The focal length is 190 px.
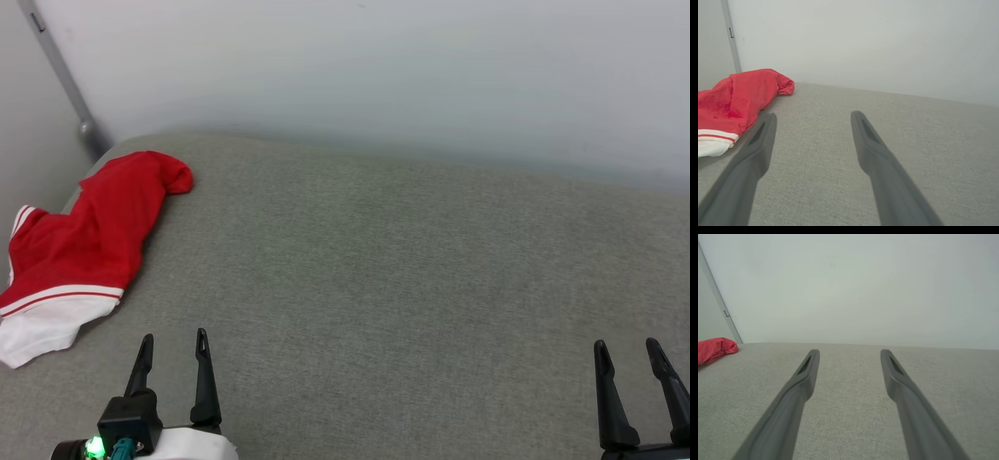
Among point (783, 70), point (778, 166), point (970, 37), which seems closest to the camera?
point (778, 166)

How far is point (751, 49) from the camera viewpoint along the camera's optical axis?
2.255 feet

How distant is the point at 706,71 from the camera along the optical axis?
1.862 ft

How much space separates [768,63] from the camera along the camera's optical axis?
2.321 feet

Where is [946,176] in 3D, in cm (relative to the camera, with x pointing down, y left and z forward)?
(8.4, -12.8, 26.9)

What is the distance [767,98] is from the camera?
36.2 cm

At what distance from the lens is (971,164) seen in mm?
292

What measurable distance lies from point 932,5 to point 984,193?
0.507m

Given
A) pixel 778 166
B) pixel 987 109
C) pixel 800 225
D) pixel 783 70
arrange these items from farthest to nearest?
1. pixel 783 70
2. pixel 987 109
3. pixel 778 166
4. pixel 800 225

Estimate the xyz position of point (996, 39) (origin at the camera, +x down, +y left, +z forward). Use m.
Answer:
(-0.210, -0.423, 0.574)

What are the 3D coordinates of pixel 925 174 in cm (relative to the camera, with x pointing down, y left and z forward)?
(8.2, -10.0, 26.9)

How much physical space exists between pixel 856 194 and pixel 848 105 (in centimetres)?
21.5

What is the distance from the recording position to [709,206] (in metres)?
0.053

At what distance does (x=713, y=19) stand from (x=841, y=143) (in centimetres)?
61.9

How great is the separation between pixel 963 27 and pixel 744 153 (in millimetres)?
673

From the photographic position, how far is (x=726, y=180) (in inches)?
2.42

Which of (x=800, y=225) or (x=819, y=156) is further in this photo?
(x=819, y=156)

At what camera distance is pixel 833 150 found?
0.946 feet

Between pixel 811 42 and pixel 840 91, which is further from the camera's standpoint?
pixel 811 42

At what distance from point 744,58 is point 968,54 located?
79.1cm

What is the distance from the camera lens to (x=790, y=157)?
0.270 m

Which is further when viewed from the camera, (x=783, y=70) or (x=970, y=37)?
(x=783, y=70)

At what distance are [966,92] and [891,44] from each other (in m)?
0.293
